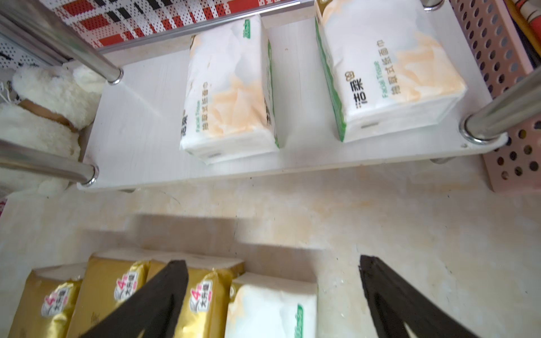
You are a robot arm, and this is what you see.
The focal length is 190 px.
how much do we translate the arm in the plane at right angles to the fingers to target the end white tissue pack seen at (273, 305)
In mm, please. Format: JSON Count right and down as positive.
Answer:
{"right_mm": 1, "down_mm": 107}
Tell me the distance from the camera to the end white tissue pack seen at (273, 305). In mm, please. Format: JSON
Answer:
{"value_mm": 184}
